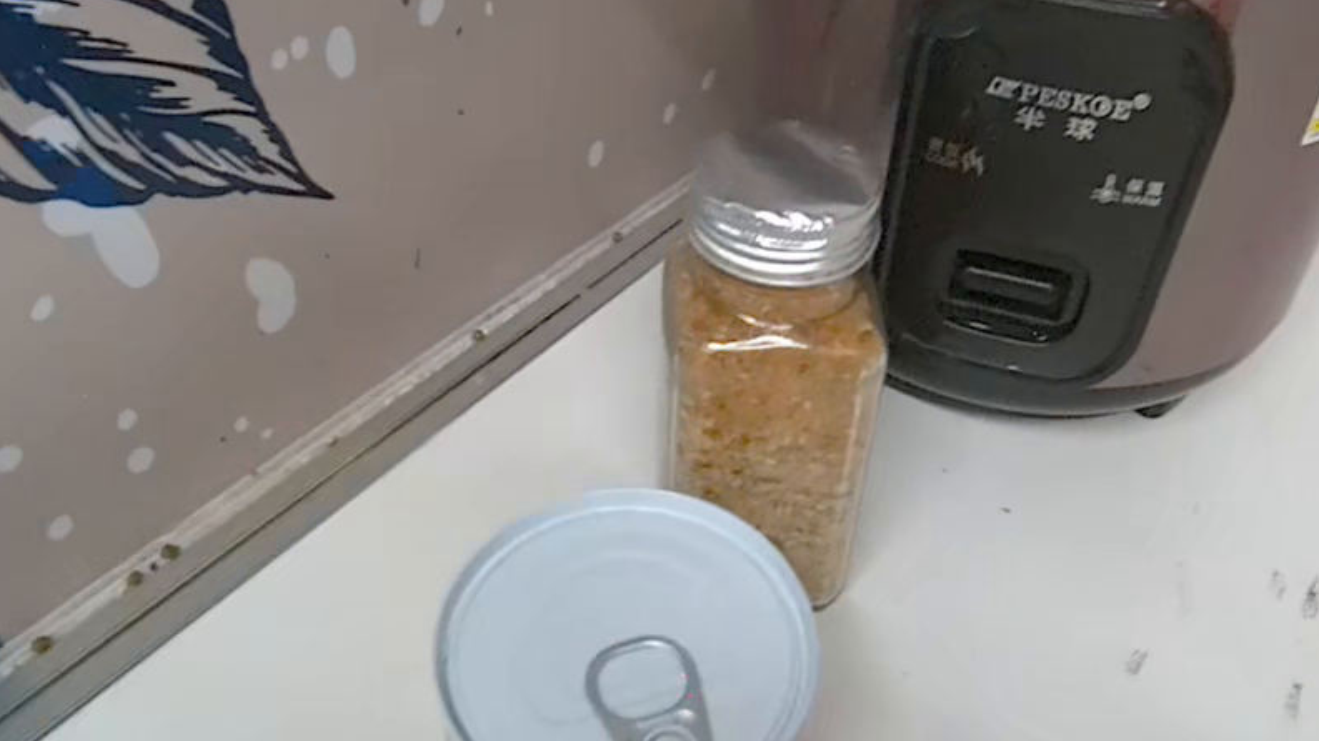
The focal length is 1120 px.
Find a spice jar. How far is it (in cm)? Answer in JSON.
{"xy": [775, 305], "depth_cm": 24.1}
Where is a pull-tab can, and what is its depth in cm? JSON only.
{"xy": [630, 660], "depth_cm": 21.5}
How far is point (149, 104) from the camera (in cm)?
30.5
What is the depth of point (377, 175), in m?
0.381
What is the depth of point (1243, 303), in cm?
31.3
